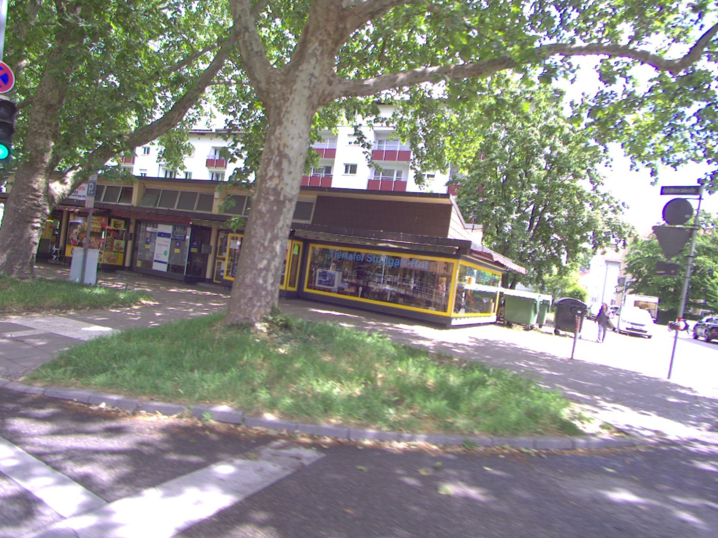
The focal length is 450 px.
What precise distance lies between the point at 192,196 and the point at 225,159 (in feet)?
37.9

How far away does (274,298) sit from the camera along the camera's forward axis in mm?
7101

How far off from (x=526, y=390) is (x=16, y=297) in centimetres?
902

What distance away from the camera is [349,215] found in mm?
15836

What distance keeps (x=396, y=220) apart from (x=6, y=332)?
11.1 meters

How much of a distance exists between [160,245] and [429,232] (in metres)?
10.7

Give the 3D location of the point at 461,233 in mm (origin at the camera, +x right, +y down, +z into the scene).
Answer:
(3705, -1242, 16583)

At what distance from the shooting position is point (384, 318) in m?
13.7

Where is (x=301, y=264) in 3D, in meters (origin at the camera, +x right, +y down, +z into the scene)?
(-2.05, -0.16, 15.88)

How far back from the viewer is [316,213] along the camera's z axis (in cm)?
1631

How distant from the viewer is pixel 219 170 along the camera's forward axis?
5195cm

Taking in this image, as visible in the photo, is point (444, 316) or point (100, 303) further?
point (444, 316)

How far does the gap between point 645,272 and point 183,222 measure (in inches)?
2691

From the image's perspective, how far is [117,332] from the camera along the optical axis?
24.3 feet

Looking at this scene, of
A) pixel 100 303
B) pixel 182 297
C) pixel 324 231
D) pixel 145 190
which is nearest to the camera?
pixel 100 303

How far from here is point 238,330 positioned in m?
6.47

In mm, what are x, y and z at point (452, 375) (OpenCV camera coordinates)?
(1359, 1500, 6603)

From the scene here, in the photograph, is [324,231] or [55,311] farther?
[324,231]

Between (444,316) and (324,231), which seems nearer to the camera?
(444,316)

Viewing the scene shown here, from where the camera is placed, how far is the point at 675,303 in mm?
56863

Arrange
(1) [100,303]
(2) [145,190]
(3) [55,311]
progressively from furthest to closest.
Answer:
(2) [145,190] > (1) [100,303] > (3) [55,311]

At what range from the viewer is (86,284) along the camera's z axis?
12283 millimetres

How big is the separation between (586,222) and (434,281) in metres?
11.4
